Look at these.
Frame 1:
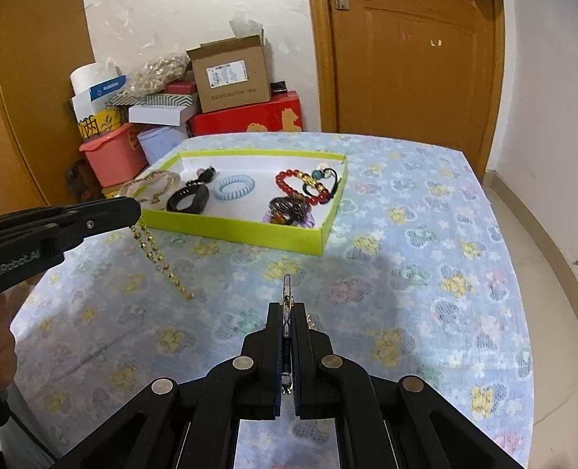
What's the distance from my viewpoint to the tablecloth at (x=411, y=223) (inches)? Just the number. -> 10.2
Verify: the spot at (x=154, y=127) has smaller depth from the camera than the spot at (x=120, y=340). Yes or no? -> no
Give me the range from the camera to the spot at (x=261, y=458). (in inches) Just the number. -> 4.6
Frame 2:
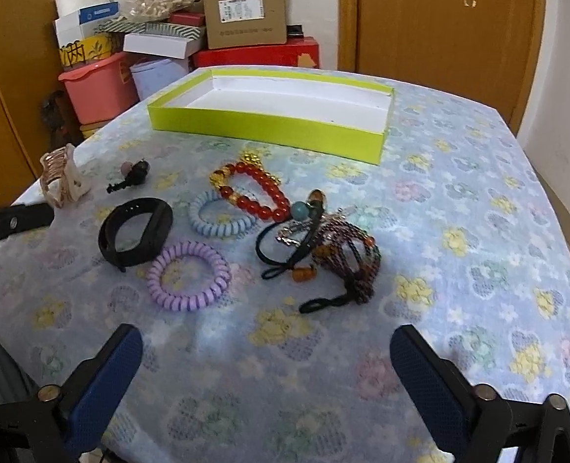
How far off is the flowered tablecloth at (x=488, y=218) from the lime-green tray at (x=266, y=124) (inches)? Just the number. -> 8.7
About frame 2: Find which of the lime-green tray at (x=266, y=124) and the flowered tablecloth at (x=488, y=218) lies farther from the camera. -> lime-green tray
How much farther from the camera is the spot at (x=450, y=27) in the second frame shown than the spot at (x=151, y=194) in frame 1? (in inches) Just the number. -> 19.2
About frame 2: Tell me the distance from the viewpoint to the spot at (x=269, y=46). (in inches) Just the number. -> 31.8
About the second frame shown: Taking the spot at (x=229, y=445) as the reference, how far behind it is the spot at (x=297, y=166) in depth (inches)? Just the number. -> 6.1
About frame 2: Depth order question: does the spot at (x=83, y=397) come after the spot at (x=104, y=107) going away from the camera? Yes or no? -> no
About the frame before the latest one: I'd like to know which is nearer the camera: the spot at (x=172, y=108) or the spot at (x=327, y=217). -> spot at (x=327, y=217)
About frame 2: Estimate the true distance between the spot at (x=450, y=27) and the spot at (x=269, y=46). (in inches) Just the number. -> 27.1
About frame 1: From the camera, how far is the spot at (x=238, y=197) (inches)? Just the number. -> 12.7
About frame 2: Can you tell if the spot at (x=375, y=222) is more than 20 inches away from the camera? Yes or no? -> no
